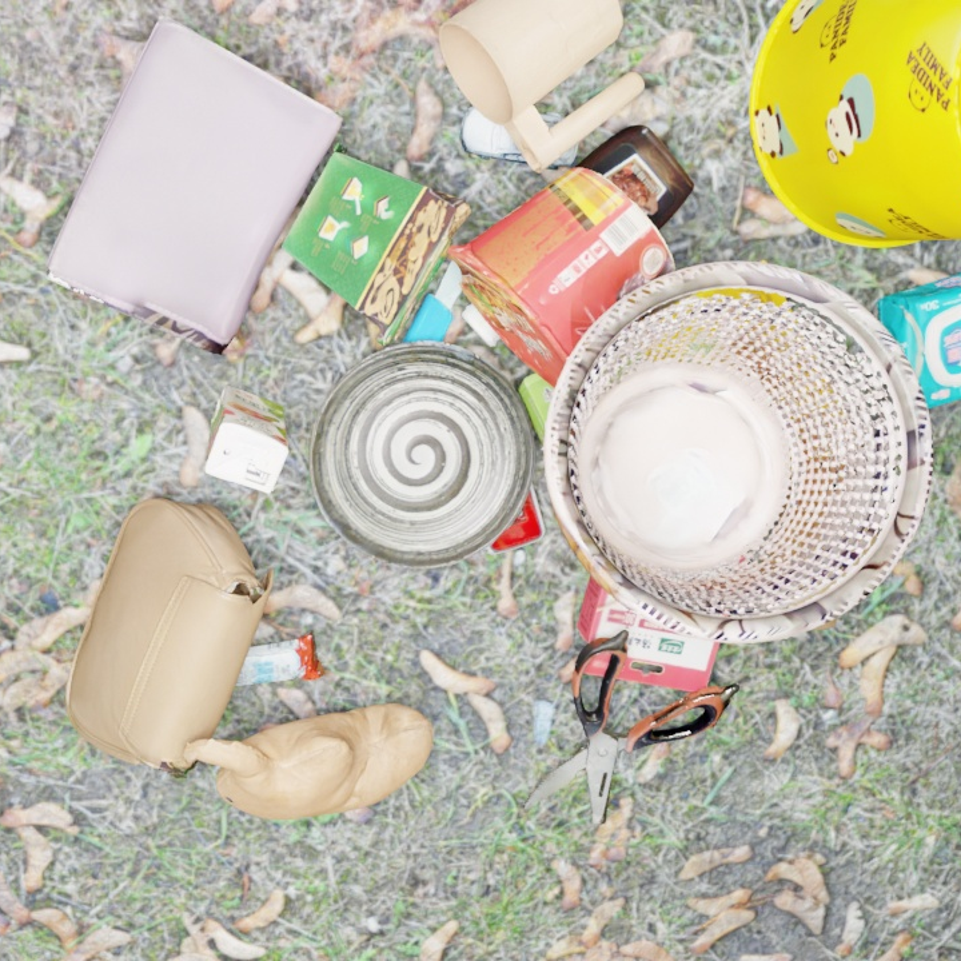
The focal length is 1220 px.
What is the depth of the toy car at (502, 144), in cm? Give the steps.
Edge pixels: (459, 133), (577, 148)
True size parallel to the image plane ≈ 9.0 cm
Size in the image = √((577 − 459)² + (148 − 133)²) = 119 px
Distance = focal length × true size ÷ size in the image = 1220 × 9.0 ÷ 119 = 92.3 cm
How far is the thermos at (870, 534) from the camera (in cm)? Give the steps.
Edge pixels: (913, 432), (798, 636)
True size parallel to the image plane ≈ 19.1 cm
Size in the image = √((913 − 798)² + (636 − 432)²) = 234 px
Distance = focal length × true size ÷ size in the image = 1220 × 19.1 ÷ 234 = 99.6 cm
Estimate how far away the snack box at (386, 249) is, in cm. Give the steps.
Edge pixels: (457, 200), (378, 347)
True size parallel to the image plane ≈ 12.3 cm
Size in the image = √((457 − 378)² + (347 − 200)²) = 167 px
Distance = focal length × true size ÷ size in the image = 1220 × 12.3 ÷ 167 = 89.9 cm
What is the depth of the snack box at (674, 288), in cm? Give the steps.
Edge pixels: (570, 546), (857, 300)
True size parallel to the image plane ≈ 29.2 cm
Size in the image = √((857 − 570)² + (546 − 300)²) = 378 px
Distance = focal length × true size ÷ size in the image = 1220 × 29.2 ÷ 378 = 94.2 cm
